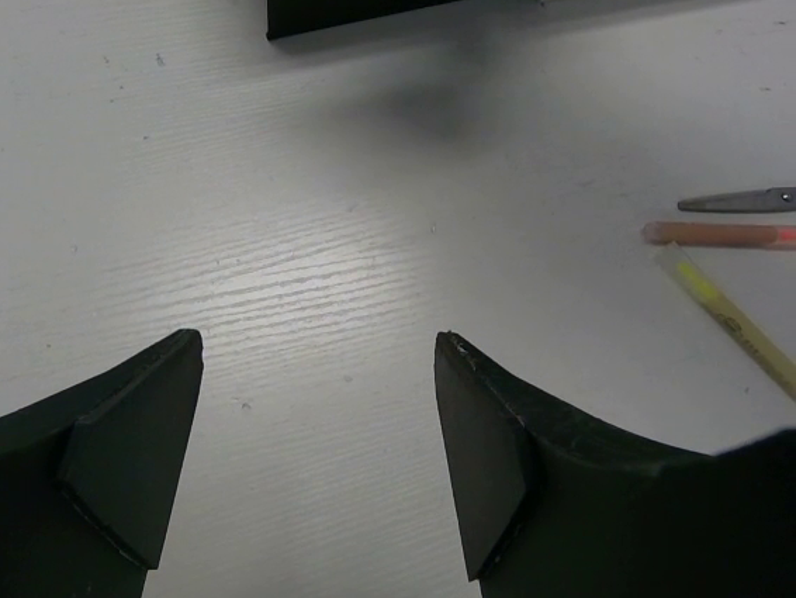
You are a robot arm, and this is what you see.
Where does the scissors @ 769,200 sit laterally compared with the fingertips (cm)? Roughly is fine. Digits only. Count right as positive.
28
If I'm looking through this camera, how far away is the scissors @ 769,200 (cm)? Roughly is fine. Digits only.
34
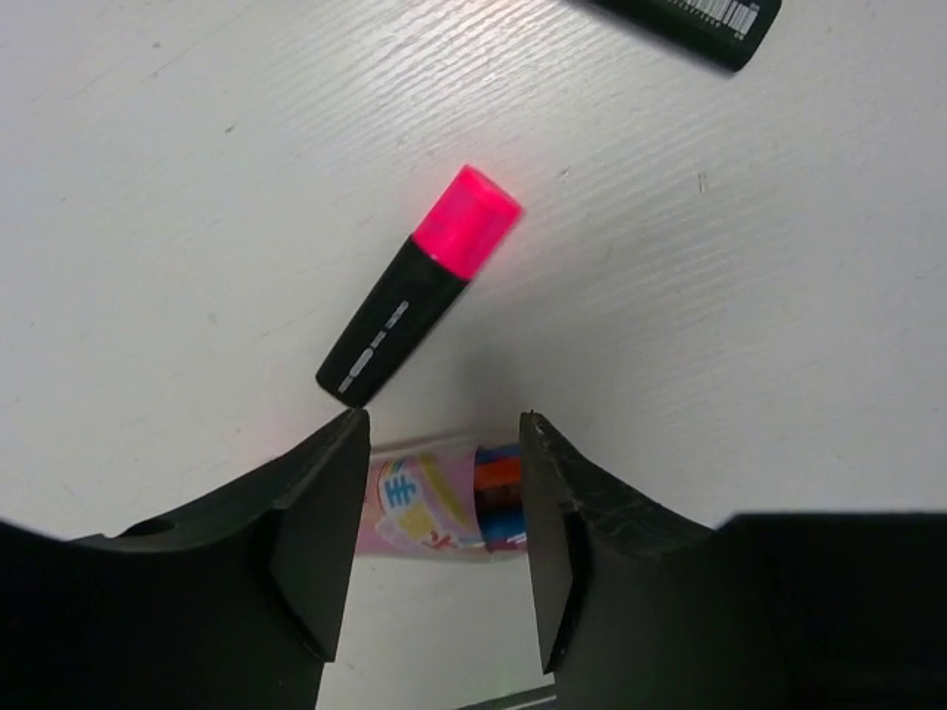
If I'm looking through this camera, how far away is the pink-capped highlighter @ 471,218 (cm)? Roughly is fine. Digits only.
20
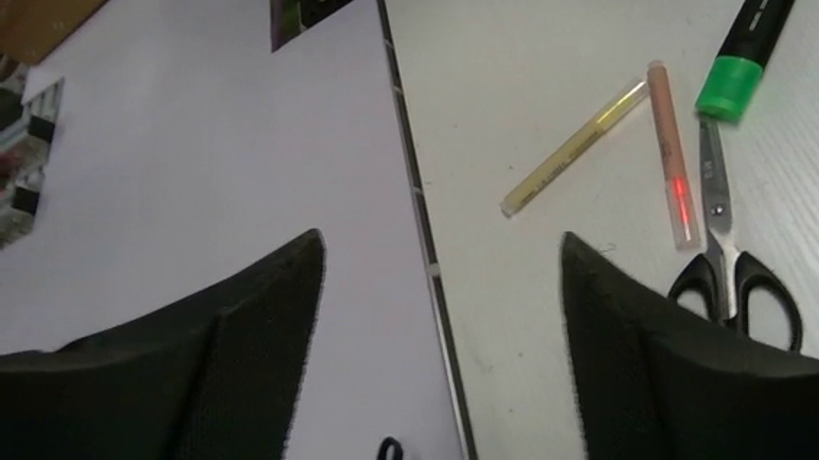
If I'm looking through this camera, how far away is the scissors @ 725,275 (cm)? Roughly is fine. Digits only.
29
